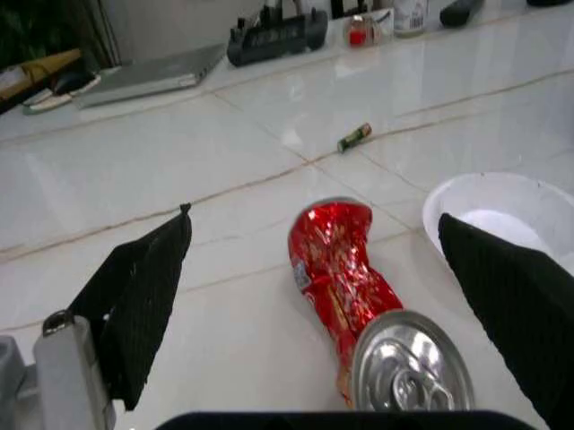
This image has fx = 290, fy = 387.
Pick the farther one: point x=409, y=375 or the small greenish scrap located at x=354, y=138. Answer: small greenish scrap located at x=354, y=138
